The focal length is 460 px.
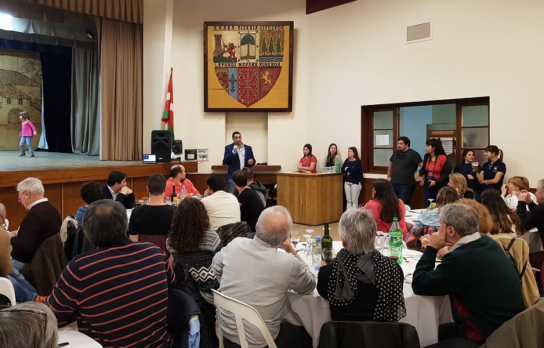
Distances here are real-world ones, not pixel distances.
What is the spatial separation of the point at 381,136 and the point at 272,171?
2393mm

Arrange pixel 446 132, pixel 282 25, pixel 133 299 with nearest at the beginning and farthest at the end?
1. pixel 133 299
2. pixel 446 132
3. pixel 282 25

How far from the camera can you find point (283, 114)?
981 centimetres

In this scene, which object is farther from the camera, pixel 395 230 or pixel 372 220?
pixel 395 230

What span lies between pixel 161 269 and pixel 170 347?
1.49 feet

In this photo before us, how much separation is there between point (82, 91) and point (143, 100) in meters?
3.57

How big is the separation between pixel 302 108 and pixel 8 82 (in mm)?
8932

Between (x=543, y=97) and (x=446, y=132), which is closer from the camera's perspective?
(x=543, y=97)

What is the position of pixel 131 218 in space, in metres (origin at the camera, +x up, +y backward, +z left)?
(-0.37, -3.83, 1.18)

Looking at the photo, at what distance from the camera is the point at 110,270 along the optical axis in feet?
7.09

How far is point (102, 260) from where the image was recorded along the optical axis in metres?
2.17

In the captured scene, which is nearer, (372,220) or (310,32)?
(372,220)

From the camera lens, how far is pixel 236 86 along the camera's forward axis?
9625 mm

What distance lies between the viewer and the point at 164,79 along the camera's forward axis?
373 inches

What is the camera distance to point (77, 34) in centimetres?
983

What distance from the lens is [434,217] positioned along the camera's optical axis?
4.21m

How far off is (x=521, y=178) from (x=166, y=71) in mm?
6980

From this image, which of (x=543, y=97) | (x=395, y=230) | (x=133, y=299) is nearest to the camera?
(x=133, y=299)

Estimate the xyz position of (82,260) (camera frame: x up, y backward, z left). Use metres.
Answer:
(-0.40, -2.14, 0.88)

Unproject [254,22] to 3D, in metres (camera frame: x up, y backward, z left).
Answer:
(3.15, -9.48, 0.37)

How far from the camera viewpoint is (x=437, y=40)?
7.73m

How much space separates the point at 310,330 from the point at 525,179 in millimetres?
3634

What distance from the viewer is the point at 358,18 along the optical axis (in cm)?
885
